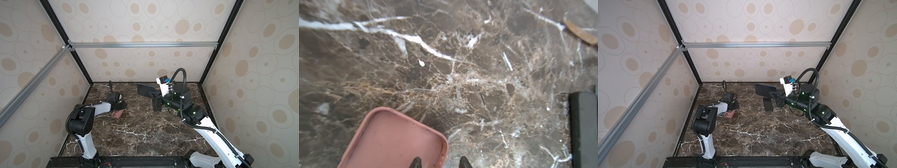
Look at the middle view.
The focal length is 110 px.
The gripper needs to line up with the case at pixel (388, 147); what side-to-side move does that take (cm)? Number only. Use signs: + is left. +4
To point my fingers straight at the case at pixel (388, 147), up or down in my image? up
